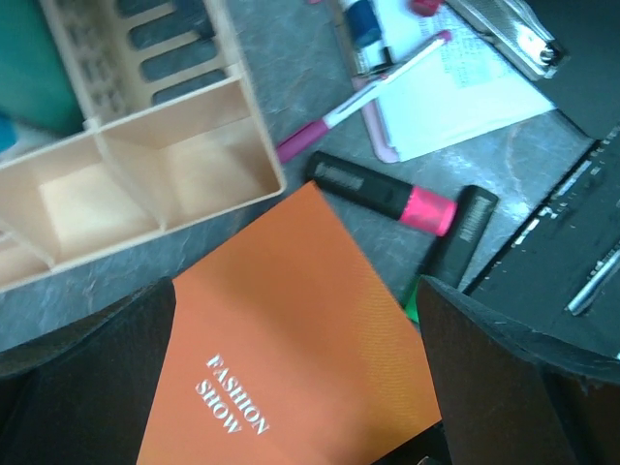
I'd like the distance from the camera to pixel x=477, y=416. 0.100 m.
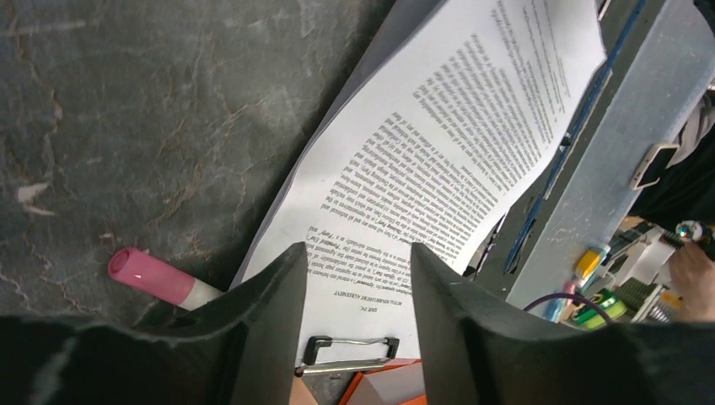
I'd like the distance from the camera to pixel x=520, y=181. 0.297 m.
